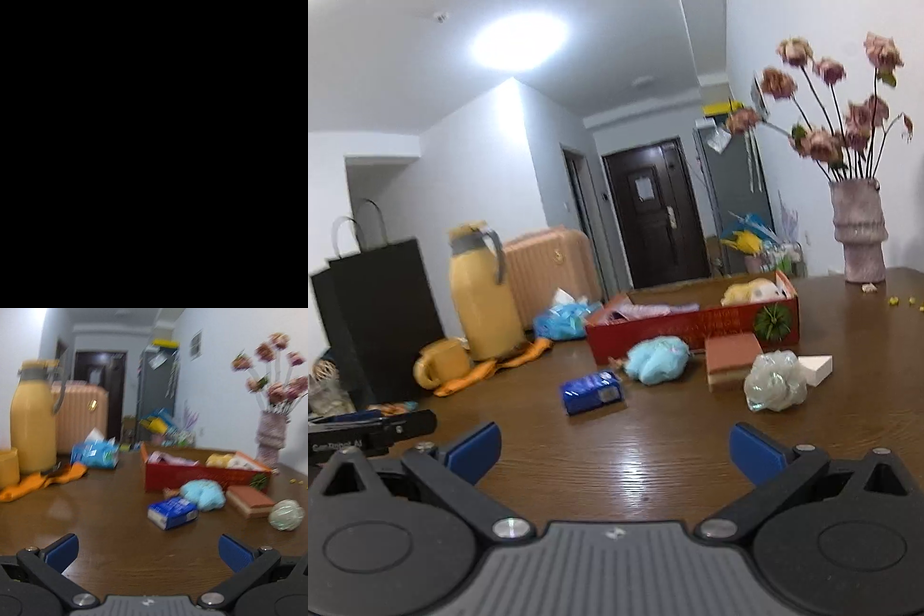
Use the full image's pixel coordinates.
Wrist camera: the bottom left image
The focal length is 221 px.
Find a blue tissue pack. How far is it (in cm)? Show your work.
Position in the image: (173, 513)
Edges: (150, 520), (195, 505)
Span in the image = √((195 - 150)² + (520 - 505)²) = 47 px
Real span ≈ 8.2 cm
Distance = focal length · real span / span in the image = 221 · 8.2 / 47 = 38.6 cm
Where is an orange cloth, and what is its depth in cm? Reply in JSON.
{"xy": [41, 482], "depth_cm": 46.7}
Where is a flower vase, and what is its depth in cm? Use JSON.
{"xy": [271, 435], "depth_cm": 78.5}
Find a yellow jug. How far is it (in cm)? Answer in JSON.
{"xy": [34, 423], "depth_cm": 50.7}
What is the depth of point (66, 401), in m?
0.647
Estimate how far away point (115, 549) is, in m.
0.293
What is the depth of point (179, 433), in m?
2.417
